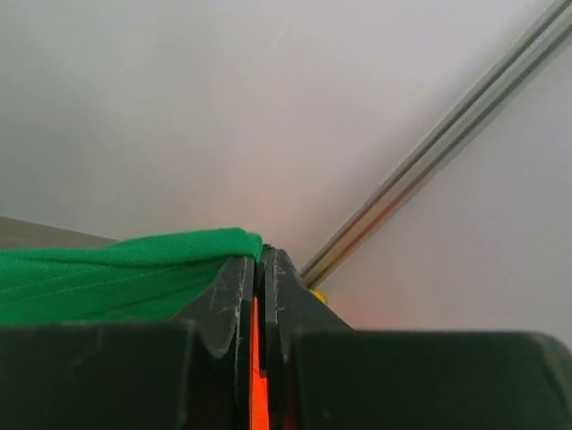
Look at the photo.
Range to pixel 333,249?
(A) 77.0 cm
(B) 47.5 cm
(A) 77.0 cm
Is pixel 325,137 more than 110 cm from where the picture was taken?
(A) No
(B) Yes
(A) No
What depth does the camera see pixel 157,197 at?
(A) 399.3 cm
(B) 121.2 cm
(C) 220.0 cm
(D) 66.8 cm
(D) 66.8 cm
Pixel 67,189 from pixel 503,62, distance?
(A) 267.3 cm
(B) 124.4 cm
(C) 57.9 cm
(C) 57.9 cm
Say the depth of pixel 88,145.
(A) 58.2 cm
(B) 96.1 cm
(A) 58.2 cm
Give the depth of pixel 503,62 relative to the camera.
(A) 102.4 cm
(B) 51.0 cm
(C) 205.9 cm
(B) 51.0 cm
